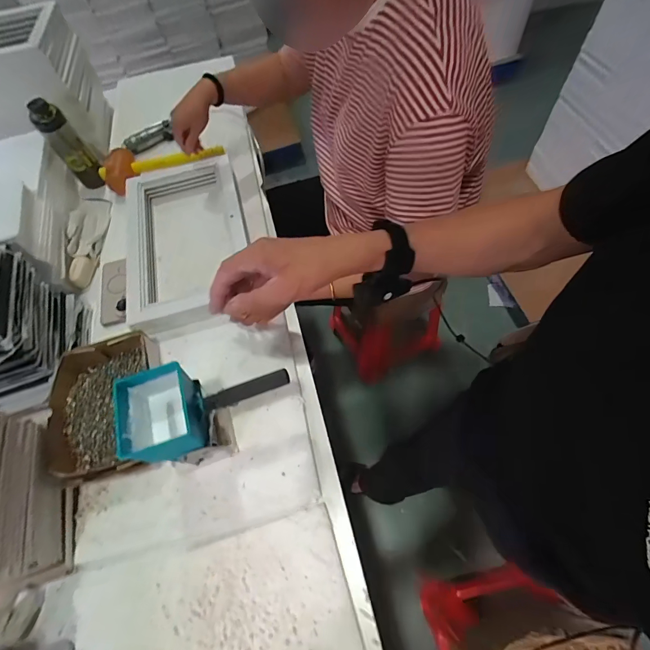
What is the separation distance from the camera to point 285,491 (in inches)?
22.91

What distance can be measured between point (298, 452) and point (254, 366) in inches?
7.24

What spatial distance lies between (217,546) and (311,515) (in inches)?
5.95

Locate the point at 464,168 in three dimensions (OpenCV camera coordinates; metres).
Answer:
(0.229, -0.257, 0.589)

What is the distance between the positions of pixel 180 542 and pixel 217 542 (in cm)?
6.0

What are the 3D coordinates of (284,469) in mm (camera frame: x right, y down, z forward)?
(-67, 240, 597)

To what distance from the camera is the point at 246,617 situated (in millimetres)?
513

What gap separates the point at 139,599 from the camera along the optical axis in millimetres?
534

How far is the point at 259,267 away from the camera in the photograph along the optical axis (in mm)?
372

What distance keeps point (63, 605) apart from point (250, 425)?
37.9 cm

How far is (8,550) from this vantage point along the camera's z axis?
456 millimetres

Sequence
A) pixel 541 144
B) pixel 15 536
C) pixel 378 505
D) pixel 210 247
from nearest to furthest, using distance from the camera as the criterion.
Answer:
pixel 15 536 → pixel 210 247 → pixel 378 505 → pixel 541 144

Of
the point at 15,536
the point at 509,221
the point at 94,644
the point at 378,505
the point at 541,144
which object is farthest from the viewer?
the point at 541,144

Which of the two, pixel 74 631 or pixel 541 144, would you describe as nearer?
pixel 74 631

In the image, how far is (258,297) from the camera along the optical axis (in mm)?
382

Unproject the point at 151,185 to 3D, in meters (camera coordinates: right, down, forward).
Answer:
(-0.446, -0.361, 0.925)

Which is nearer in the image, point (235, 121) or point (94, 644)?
point (94, 644)

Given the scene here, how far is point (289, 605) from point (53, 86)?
1322mm

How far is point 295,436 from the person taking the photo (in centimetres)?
62.1

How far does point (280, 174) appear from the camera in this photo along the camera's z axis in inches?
98.91

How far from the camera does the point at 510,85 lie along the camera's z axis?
207.5 centimetres

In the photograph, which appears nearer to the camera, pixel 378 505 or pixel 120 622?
pixel 120 622

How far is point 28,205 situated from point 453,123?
88.8 centimetres
